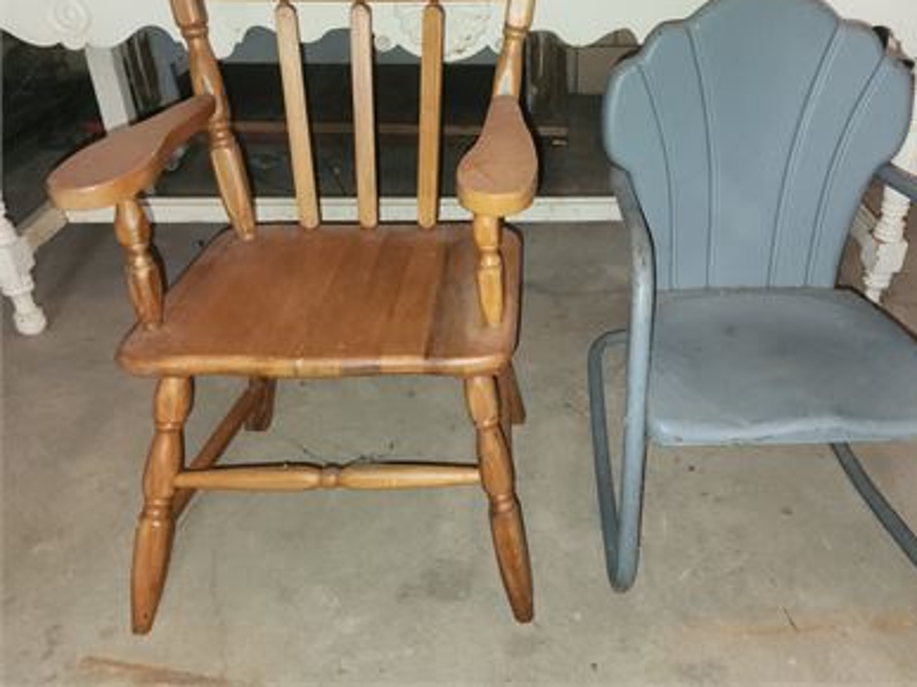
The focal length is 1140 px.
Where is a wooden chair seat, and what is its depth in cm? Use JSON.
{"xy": [332, 304], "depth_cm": 94.3}
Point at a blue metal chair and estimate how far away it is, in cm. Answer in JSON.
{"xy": [768, 261], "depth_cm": 106.9}
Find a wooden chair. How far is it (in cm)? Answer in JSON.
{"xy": [325, 264], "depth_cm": 100.2}
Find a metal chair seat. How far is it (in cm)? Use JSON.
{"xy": [794, 373], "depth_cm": 93.9}
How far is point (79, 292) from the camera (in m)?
1.454
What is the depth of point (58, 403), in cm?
124.5
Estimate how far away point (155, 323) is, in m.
0.907
